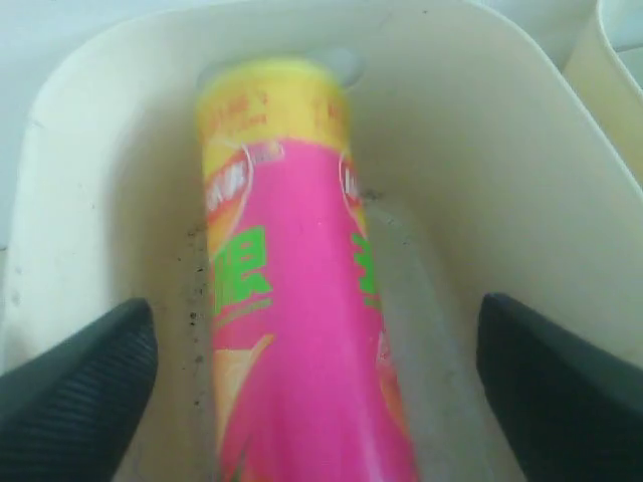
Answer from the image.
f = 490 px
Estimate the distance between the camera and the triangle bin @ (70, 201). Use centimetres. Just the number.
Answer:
16.8
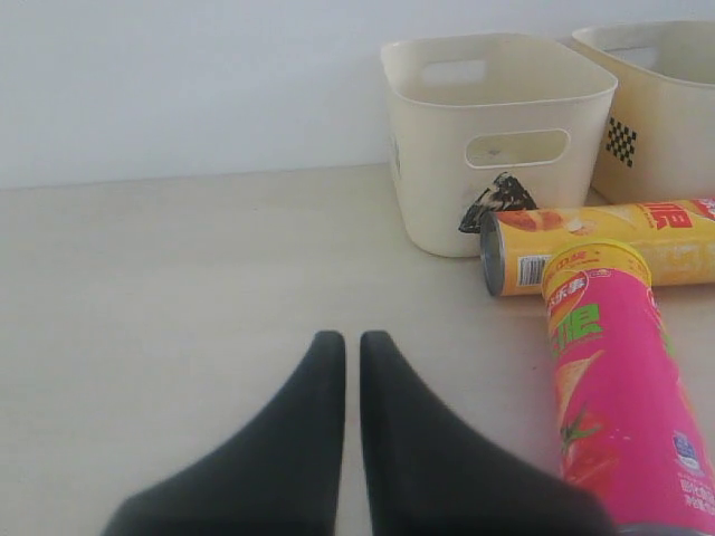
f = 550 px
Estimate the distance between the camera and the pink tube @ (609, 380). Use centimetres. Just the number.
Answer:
28.2
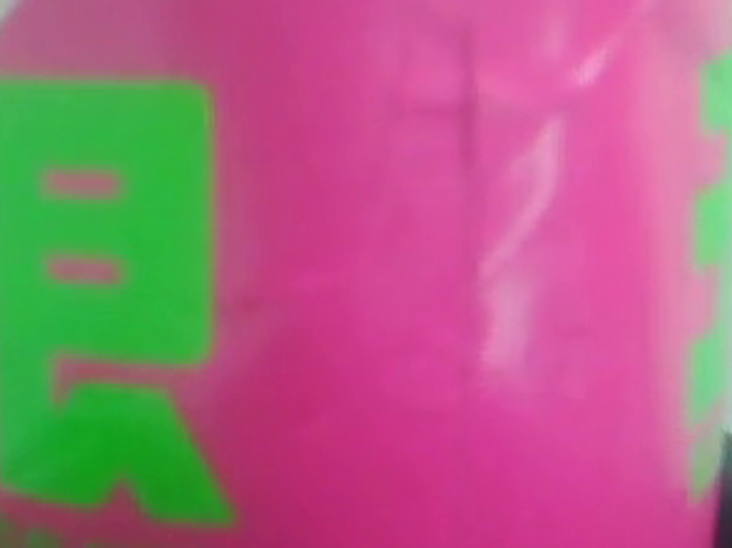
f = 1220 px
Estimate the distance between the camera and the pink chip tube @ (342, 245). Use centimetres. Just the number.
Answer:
7.2
